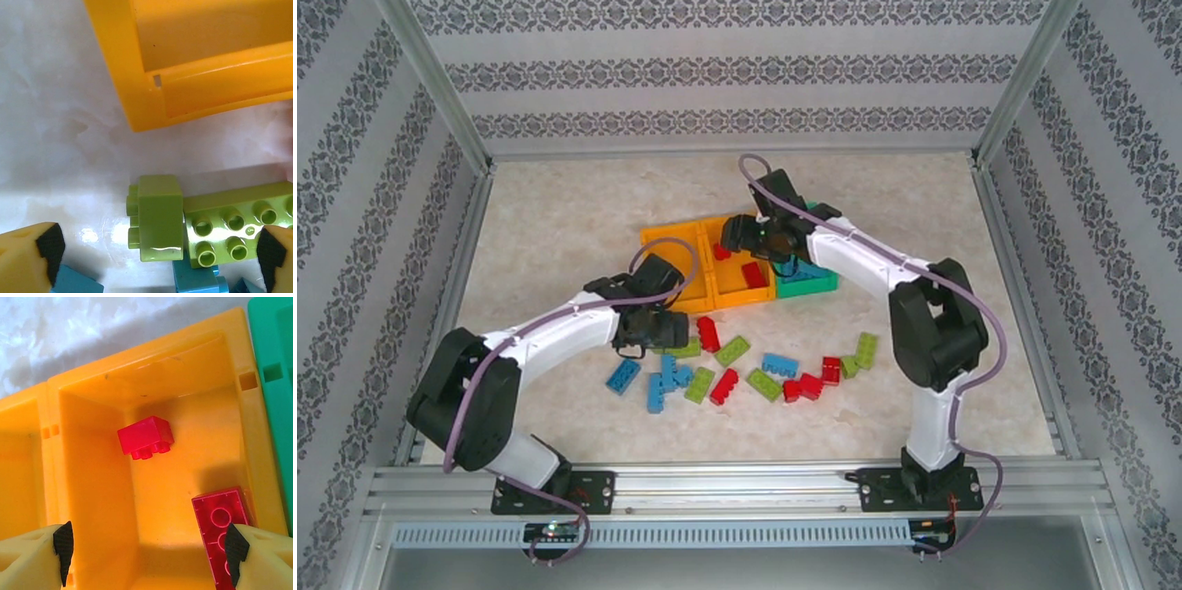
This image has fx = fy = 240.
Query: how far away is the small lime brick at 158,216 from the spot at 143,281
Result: 6.3 cm
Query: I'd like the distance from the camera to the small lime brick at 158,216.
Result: 10.3 cm
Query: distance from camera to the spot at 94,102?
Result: 12.6 cm
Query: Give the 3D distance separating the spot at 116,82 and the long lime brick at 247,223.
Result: 9.3 cm
